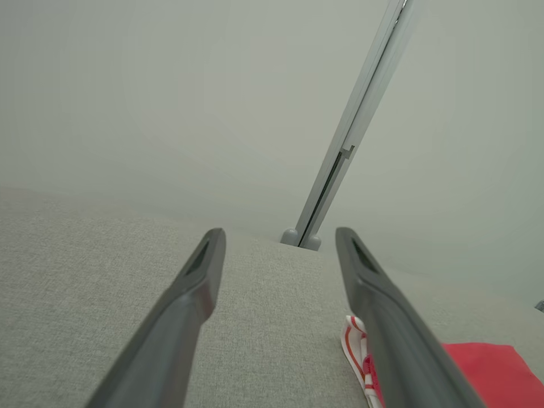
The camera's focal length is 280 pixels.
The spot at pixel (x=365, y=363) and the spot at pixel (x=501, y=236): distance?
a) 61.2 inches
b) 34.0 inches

b)

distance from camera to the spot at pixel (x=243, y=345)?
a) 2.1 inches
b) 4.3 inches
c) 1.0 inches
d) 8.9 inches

d)

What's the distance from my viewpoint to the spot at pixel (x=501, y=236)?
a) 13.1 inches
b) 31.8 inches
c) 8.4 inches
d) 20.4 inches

b)

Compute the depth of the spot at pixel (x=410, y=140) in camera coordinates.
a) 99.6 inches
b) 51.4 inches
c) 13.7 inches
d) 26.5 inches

d)

